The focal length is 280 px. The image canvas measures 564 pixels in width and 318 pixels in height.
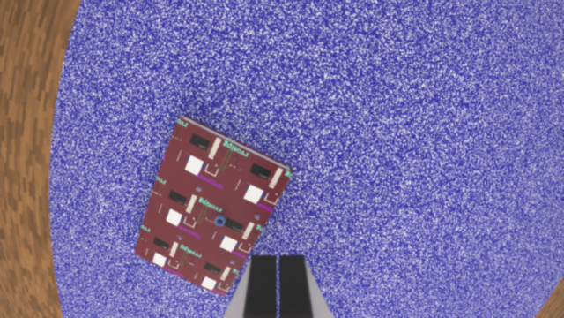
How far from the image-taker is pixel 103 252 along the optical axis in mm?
308

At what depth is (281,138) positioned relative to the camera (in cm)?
27.1

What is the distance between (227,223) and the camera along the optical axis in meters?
0.275

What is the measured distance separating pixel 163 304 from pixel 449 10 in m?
0.506

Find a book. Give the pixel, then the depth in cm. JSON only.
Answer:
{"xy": [204, 193], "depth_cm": 26.7}

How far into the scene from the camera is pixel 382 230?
298mm

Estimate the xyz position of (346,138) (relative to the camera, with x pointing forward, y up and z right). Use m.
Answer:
(0.271, 0.020, 0.064)

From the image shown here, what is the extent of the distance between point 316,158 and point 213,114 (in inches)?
4.33

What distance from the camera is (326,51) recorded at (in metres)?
0.250

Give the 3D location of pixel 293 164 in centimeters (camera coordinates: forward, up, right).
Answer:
(27.8, -0.6, 1.1)

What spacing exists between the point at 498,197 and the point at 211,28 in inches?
15.54

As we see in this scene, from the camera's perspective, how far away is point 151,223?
0.906 ft

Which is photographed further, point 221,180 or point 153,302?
point 153,302

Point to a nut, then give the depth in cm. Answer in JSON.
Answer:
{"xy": [218, 223], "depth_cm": 27.2}

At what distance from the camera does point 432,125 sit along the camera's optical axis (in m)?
0.268

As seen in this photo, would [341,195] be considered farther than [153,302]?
No

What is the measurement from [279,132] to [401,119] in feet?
0.407

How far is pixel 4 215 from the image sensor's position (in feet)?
4.105

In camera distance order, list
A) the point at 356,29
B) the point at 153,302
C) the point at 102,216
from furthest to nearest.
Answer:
1. the point at 153,302
2. the point at 102,216
3. the point at 356,29
